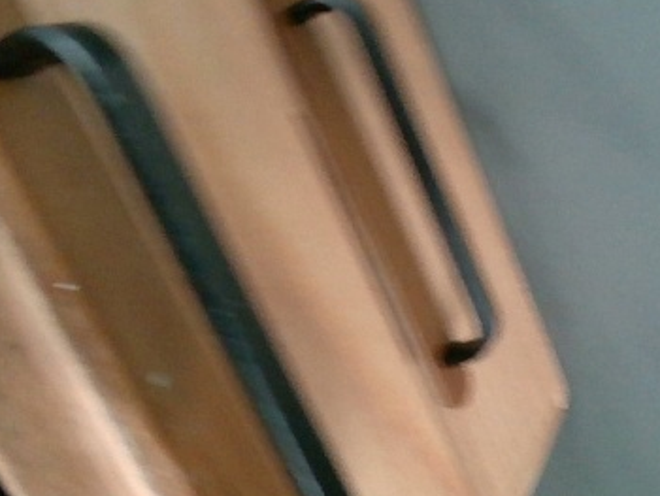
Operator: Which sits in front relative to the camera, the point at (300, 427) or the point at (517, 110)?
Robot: point at (300, 427)
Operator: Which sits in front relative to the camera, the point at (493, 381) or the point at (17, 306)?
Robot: point at (17, 306)
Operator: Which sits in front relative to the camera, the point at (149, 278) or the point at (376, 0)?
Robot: point at (149, 278)
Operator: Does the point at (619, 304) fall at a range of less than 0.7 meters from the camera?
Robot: yes
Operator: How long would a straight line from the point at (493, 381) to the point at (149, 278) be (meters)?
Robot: 0.228
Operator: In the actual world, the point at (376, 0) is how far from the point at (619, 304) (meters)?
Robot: 0.221
